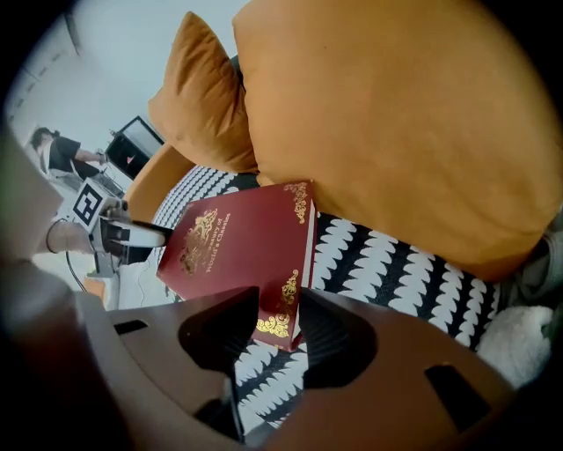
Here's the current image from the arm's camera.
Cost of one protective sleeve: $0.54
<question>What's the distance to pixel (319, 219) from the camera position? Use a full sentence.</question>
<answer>In this image, the depth of pixel (319, 219) is roughly 8.8 inches.</answer>
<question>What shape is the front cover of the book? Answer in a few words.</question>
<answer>A rectangle</answer>
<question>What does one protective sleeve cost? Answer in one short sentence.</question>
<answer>One protective sleeve costs $0.54.</answer>
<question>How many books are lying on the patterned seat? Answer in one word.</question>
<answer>One</answer>
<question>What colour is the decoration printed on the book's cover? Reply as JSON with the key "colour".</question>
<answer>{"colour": "gold"}</answer>
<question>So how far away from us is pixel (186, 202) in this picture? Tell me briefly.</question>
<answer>By my estimate, pixel (186, 202) is 15.4 inches from the camera.</answer>
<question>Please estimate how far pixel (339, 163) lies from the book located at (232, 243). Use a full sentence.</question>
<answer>The estimated distance from the book located at (232, 243) to pixel (339, 163) is 5.5 inches.</answer>
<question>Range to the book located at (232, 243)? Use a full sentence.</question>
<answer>From the lens, the book located at (232, 243) is about 5.3 inches away.</answer>
